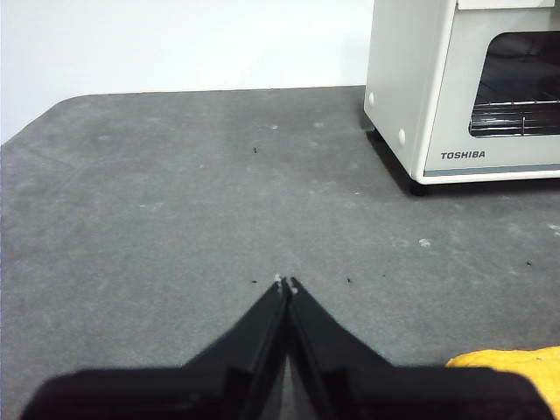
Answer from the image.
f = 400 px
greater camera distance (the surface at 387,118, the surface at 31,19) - the surface at 31,19
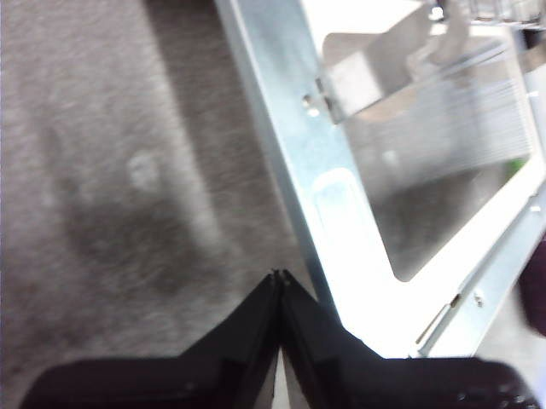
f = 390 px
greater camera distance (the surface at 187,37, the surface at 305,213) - the surface at 187,37
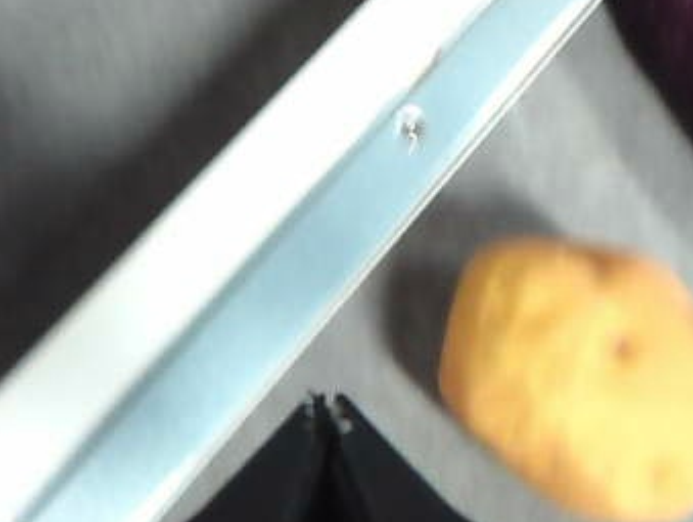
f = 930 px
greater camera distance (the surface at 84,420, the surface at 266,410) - the surface at 266,410
